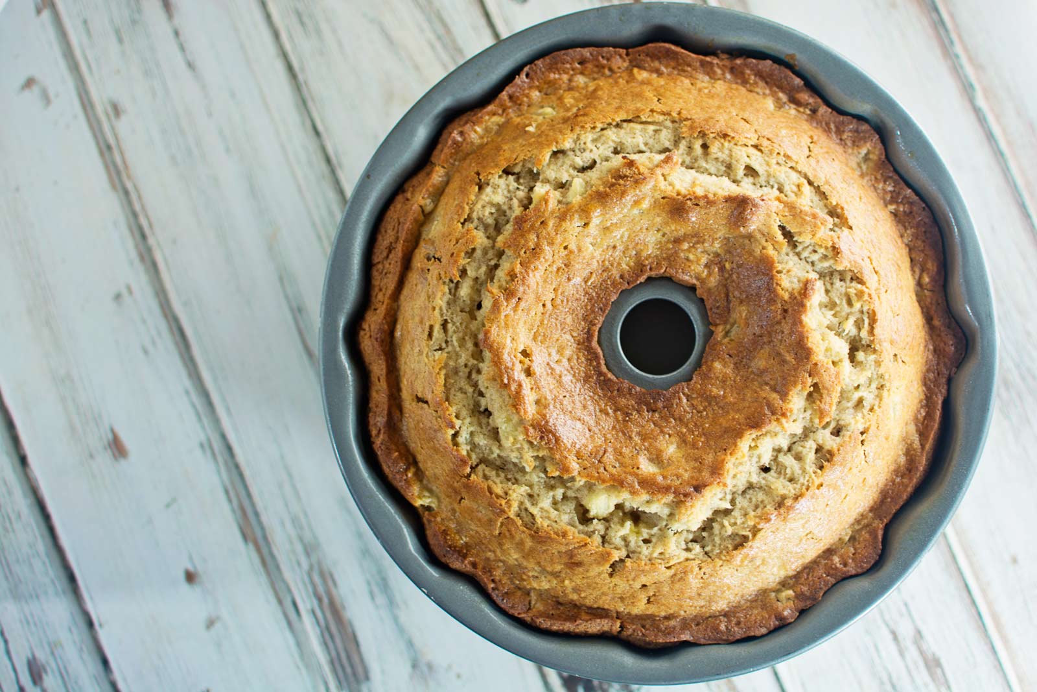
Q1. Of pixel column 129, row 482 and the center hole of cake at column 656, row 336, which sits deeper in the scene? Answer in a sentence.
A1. Pixel column 129, row 482 lies farther out.

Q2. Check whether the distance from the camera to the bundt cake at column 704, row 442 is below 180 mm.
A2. nope

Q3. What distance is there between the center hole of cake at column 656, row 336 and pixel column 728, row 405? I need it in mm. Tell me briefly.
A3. approx 64 mm

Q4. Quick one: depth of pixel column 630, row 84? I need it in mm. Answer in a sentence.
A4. It's about 425 mm away.

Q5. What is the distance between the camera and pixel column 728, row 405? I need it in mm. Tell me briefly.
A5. 395 mm, roughly.

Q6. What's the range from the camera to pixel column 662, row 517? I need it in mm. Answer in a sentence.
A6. It's roughly 402 mm from the lens.

